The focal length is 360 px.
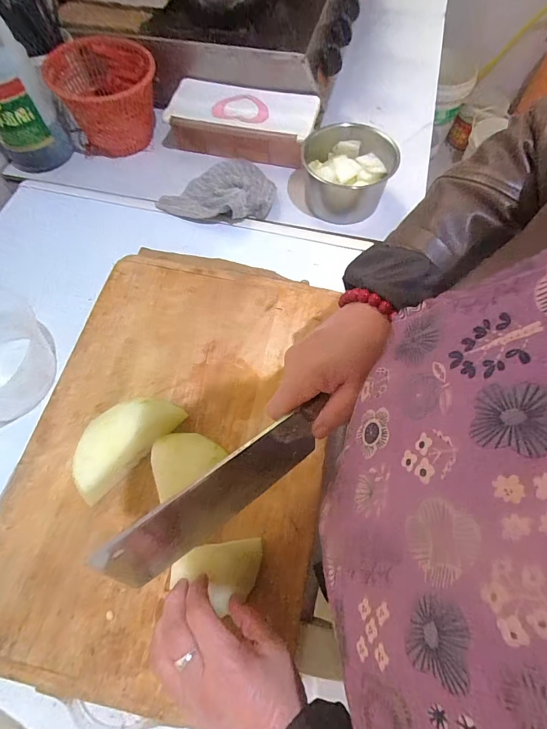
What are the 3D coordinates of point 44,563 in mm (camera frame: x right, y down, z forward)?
(-232, 202, 360)

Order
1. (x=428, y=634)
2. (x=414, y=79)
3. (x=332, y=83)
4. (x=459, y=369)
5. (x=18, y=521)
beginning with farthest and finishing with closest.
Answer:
(x=414, y=79)
(x=332, y=83)
(x=18, y=521)
(x=459, y=369)
(x=428, y=634)

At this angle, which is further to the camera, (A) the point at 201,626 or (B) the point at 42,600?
(B) the point at 42,600

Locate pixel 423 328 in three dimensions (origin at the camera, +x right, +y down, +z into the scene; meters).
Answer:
(0.082, -0.020, 0.194)

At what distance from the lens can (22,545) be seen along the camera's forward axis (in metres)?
0.366

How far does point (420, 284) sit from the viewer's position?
0.855 feet

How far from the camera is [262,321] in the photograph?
1.583 ft

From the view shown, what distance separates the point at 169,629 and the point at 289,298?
384 millimetres

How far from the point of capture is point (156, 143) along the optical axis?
0.716 m

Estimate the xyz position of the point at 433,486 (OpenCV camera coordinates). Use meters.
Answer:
(0.071, 0.054, 0.158)

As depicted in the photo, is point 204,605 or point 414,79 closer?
point 204,605

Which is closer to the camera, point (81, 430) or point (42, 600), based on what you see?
point (42, 600)

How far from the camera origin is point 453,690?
0.124 meters

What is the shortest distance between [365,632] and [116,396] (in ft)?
1.220

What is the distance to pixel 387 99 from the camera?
0.891m

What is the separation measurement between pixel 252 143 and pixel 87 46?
1.160 feet

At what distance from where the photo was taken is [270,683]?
25.0 cm

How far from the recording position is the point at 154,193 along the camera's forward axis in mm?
821

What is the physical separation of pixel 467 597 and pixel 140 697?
340 millimetres

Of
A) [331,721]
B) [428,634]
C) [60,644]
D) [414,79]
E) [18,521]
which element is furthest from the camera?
[414,79]

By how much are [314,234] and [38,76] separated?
21.82 inches

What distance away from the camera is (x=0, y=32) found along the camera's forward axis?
0.540 m

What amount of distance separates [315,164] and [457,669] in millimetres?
668
